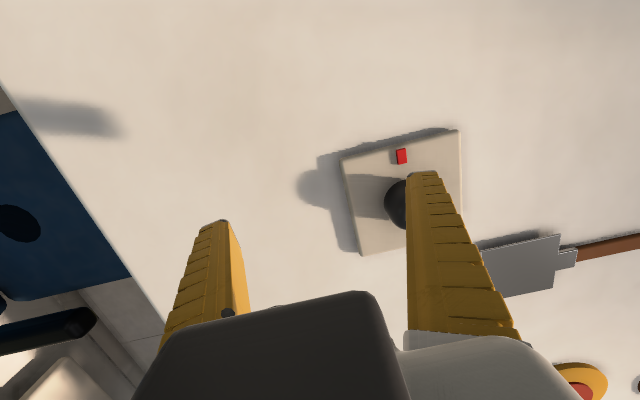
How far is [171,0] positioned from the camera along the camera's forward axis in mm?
208

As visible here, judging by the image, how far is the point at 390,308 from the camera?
35.1 centimetres

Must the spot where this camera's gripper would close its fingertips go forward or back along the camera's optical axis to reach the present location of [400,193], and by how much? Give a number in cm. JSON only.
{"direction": "forward", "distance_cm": 7.5}

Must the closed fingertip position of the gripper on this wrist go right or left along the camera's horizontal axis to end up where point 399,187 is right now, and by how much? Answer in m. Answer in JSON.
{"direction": "right", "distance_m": 0.084}

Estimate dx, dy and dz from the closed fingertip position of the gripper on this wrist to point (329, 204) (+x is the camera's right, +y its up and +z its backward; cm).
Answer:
(1.2, 0.4, -11.6)

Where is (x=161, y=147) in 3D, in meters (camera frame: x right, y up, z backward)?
(-0.168, 0.056, -0.254)

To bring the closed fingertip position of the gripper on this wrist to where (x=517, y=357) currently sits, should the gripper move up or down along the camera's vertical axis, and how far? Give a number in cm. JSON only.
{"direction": "down", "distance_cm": 1.6}

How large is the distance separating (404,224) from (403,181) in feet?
0.15

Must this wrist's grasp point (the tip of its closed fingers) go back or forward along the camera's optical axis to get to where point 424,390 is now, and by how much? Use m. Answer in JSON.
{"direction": "back", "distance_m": 0.130}

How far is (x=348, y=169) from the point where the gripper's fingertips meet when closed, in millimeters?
103

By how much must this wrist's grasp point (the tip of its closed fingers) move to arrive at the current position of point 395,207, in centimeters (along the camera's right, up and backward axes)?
(7.7, 0.2, -7.6)

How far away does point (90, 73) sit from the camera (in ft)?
0.74

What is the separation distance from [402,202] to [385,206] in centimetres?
2.9

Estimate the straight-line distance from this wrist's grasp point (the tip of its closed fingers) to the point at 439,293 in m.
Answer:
0.11

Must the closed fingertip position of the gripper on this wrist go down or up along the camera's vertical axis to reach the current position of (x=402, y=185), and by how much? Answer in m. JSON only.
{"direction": "up", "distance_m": 0.025}

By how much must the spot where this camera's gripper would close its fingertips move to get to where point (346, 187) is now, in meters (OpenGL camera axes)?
(0.030, 0.023, -0.097)

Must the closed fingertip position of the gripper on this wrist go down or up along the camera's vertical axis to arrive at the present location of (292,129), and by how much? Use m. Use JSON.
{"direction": "up", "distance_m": 0.083}

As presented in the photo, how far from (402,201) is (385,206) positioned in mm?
29

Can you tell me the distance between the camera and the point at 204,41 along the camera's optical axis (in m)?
0.22

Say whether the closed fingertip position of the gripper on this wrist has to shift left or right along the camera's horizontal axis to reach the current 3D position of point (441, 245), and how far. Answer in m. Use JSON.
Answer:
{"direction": "right", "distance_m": 0.043}
